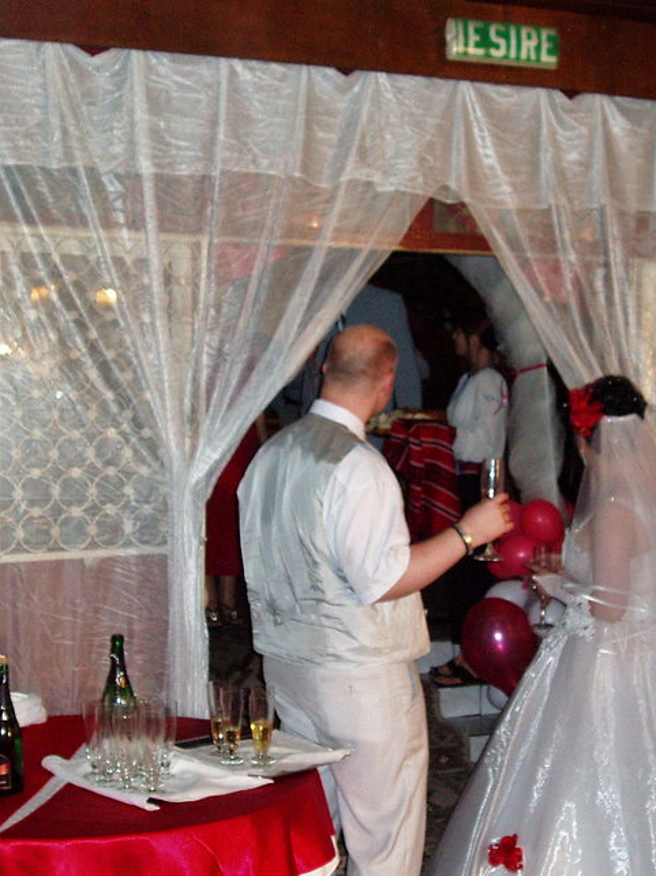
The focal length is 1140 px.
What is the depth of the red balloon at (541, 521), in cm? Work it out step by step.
Edge pixels: (541, 499), (541, 547)
Physical size ≈ 18.4 cm
Size in pixels = 547 - 499 = 48 px
Distance = focal length · physical size / size in pixels = 1140 · 18.4 / 48 = 437.0 cm
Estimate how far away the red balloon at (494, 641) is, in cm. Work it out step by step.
Edge pixels: (519, 605), (476, 678)
Physical size ≈ 32.6 cm
Size in pixels = √((519 - 476)² + (678 - 605)²) = 85 px
Distance = focal length · physical size / size in pixels = 1140 · 32.6 / 85 = 437.2 cm
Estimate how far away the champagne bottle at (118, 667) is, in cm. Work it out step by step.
Edge pixels: (111, 635), (124, 707)
Physical size ≈ 17.5 cm
Size in pixels = √((124 - 111)² + (707 - 635)²) = 73 px
Distance = focal length · physical size / size in pixels = 1140 · 17.5 / 73 = 273.3 cm
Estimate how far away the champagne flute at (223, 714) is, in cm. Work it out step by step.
Edge pixels: (225, 679), (225, 760)
Physical size ≈ 18.1 cm
Size in pixels = 760 - 679 = 81 px
Distance = focal length · physical size / size in pixels = 1140 · 18.1 / 81 = 254.7 cm
